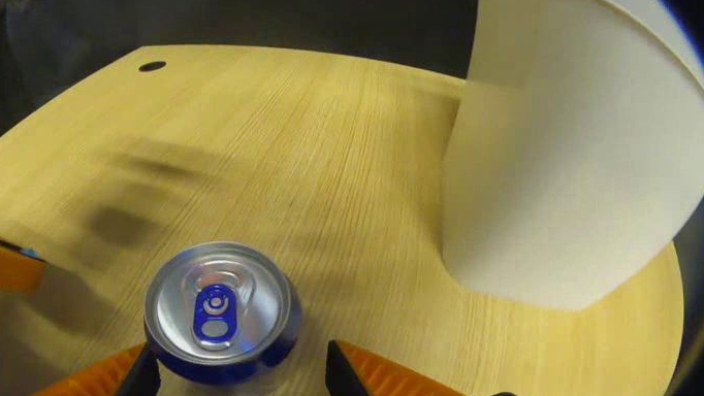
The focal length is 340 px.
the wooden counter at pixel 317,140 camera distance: 34cm
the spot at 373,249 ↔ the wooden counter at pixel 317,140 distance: 15cm
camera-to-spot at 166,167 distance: 28cm
